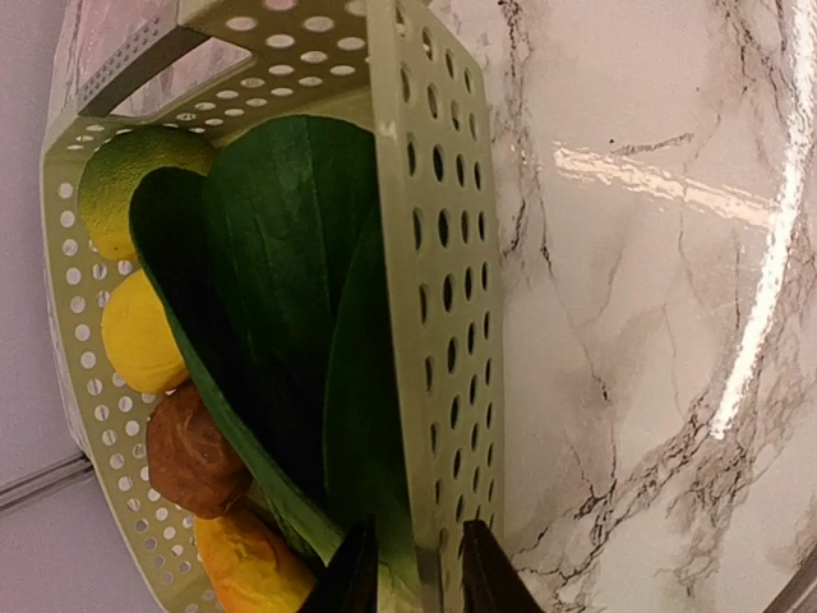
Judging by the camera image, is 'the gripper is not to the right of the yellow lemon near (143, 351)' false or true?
False.
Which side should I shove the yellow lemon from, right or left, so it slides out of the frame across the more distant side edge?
Left.
